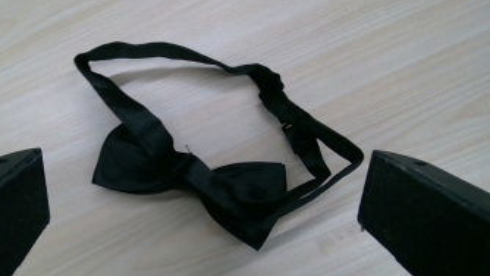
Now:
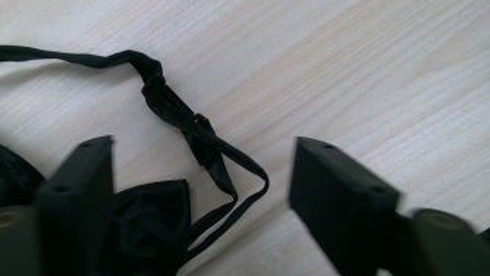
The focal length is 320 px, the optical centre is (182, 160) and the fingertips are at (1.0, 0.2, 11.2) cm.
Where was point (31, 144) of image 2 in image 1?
[165, 119]
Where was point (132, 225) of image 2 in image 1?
[243, 186]
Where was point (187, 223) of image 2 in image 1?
[283, 191]
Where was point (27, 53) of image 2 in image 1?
[179, 54]
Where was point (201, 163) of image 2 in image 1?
[296, 152]
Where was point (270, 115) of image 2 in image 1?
[347, 128]
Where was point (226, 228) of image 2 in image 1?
[312, 198]
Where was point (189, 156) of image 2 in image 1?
[286, 147]
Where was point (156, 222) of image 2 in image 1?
[260, 187]
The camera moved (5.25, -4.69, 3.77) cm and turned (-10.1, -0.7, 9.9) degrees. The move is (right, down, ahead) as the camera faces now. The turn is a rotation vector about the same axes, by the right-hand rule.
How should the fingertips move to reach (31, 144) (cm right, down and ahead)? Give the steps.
Match in image 1: (165, 119)
Lens distortion: small
With the camera's turn undone = (165, 119) rotated by (10.1, 0.7, -9.9) degrees = (156, 63)
Parallax in x = 156 − 31 = 125 px
Pixels from centre = 156 − 182 = -26 px
Depth = (focal length × move right − pixels from centre × move ahead) / parallax = (320 × 5.25 − (-26) × 3.77) / 125 = (1680 − (-98.02)) / 125 = 1778.02 / 125 = 14.2 cm
Right of the camera = (x − centre x) × depth / focal length = (31 − 182) × 14.2 / 320 = -6.7 cm
Down from the camera = (y − centre y) × depth / focal length = (144 − 160) × 14.2 / 320 = -0.7 cm
From the fingertips = (right, down, depth) − fingertips = (-6.7, -0.7, 14.2) − (1.0, 0.2, 11.2) = (-7.7, -0.9, 3.0) cm
Between the fingers? no
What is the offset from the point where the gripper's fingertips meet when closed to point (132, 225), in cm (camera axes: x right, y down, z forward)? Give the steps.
Match in image 1: (243, 186)
Lens distortion: small
With the camera's turn undone = (243, 186) rotated by (10.1, 0.7, -9.9) degrees = (246, 118)
Parallax in x = 246 − 132 = 114 px
Pixels from centre = 246 − 182 = 64 px
Depth = (focal length × move right − pixels from centre × move ahead) / parallax = (320 × 5.25 − 64 × 3.77) / 114 = (1680 − 241.28) / 114 = 1438.72 / 114 = 12.6 cm
Right of the camera = (x − centre x) × depth / focal length = (132 − 182) × 12.6 / 320 = -2.0 cm
Down from the camera = (y − centre y) × depth / focal length = (225 − 160) × 12.6 / 320 = 2.6 cm
From the fingertips = (right, down, depth) − fingertips = (-2.0, 2.6, 12.6) − (1.0, 0.2, 11.2) = (-3.0, 2.4, 1.4) cm
Between the fingers? no
